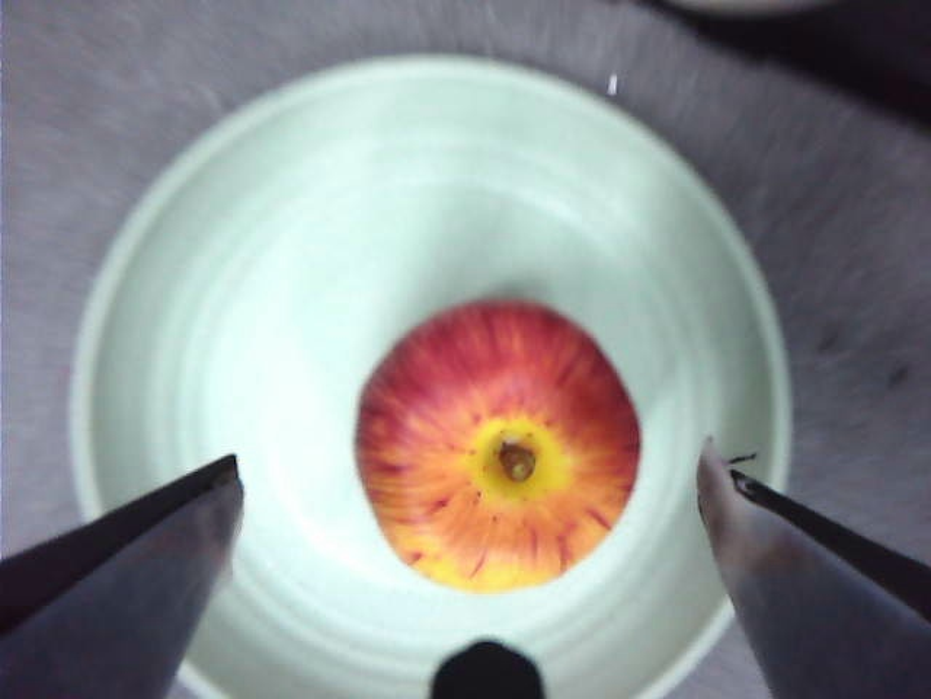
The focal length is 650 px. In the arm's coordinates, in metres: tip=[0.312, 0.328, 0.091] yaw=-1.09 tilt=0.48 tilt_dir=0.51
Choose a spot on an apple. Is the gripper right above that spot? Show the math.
Apple: at (501, 444)
Going straight down, the gripper lands at: (476, 471)
Gap right in the picture ≈ 0.005 m
Gap up in the picture ≈ 0.005 m
Picture right, in the arm's axes = (cos(yaw), sin(yaw)) = (cos(-1.09), sin(-1.09)) = (0.462, -0.887)
Picture up, in the arm's axes = (-sin(yaw), cos(yaw)) = (0.887, 0.462)
Move = gap right × picture right + gap up × picture up = 0.005 × (0.462, -0.887) + 0.005 × (0.887, 0.462) = (0.007, -0.002) m
Target = tip + move = (0.312, 0.328) + (0.007, -0.002) = (0.319, 0.326) m
Distance to move = √(0.007² + (-0.002)²) = 0.007 m
Lined up (within 0.02 m)? 0.007 < 0.02, so yes
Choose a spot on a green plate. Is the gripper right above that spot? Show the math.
Green plate: at (291, 262)
Going straight down, the gripper lands at: (476, 471)
Gap right in the picture ≈ -0.060 m
Gap up in the picture ≈ 0.060 m
Picture right, in the arm's axes = (cos(yaw), sin(yaw)) = (cos(-1.09), sin(-1.09)) = (0.462, -0.887)
Picture up, in the arm's axes = (-sin(yaw), cos(yaw)) = (0.887, 0.462)
Move = gap right × picture right + gap up × picture up = -0.060 × (0.462, -0.887) + 0.060 × (0.887, 0.462) = (0.025, 0.081) m
Target = tip + move = (0.312, 0.328) + (0.025, 0.081) = (0.337, 0.409) m
Distance to move = √(0.025² + 0.081²) = 0.085 m
Lined up (within 0.02 m)? 0.085 ≥ 0.02, so no
